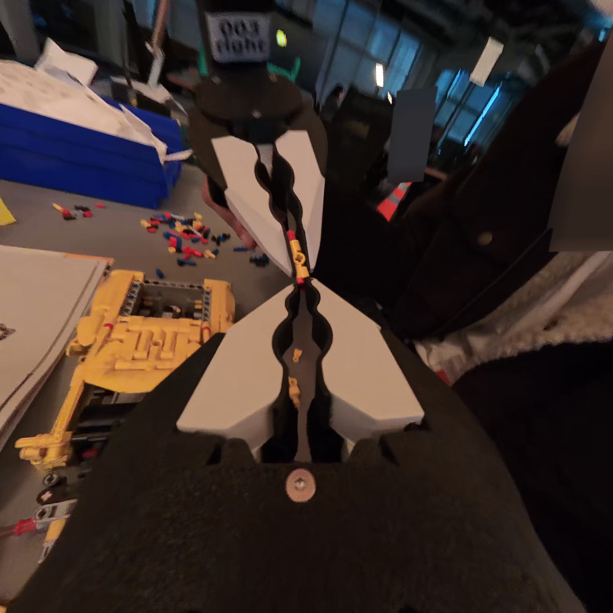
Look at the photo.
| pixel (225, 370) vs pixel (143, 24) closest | pixel (225, 370) |
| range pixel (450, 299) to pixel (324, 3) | 676.1 centimetres |
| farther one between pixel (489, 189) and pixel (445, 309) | pixel (445, 309) |
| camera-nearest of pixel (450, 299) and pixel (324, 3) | pixel (450, 299) |
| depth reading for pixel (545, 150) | 23.8 centimetres |
